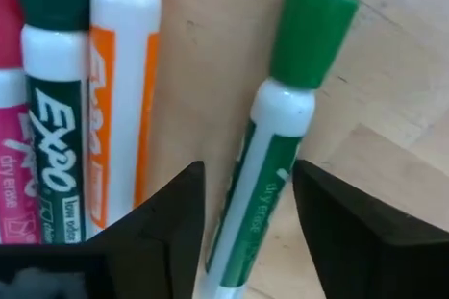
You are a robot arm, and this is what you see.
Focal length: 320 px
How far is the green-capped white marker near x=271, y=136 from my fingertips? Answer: 25 mm, roughly.
